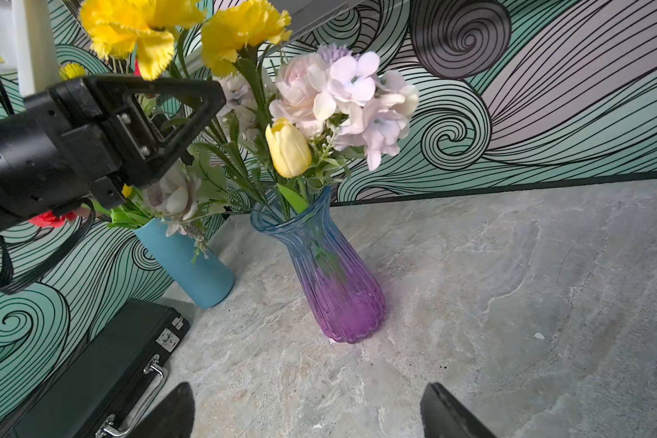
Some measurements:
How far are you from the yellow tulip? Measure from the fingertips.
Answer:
The yellow tulip sits 166 millimeters from the gripper's fingertips.
